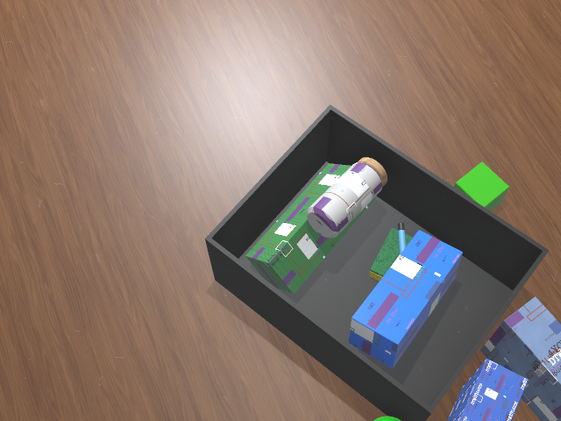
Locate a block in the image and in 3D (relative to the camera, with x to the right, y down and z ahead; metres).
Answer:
[483,187], at (0.337, -0.039, 1.294)

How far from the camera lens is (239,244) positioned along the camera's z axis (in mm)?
1267

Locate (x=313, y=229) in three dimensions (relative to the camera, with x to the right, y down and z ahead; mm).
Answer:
(52, 30, 1237)

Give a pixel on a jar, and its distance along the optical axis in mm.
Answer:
[346,197], 1187 mm

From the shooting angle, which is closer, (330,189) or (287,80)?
(330,189)

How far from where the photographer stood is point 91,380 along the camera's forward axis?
4.017 feet

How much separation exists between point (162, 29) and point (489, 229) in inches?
29.49

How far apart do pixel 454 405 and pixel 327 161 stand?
1.536ft

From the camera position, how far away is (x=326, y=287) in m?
1.284

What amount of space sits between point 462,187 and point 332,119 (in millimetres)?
246

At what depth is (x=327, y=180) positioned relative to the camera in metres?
1.285

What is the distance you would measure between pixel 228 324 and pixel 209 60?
1.730ft

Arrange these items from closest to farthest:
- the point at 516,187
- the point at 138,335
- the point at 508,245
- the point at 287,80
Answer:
the point at 508,245 < the point at 138,335 < the point at 516,187 < the point at 287,80

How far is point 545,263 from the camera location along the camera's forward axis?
1.301 m

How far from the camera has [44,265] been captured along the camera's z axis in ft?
4.297

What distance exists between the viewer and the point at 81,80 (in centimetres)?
147.3

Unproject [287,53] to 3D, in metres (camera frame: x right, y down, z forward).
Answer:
(0.014, -0.300, 1.494)

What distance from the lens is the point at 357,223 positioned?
1.334m

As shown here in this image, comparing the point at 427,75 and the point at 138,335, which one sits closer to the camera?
the point at 138,335
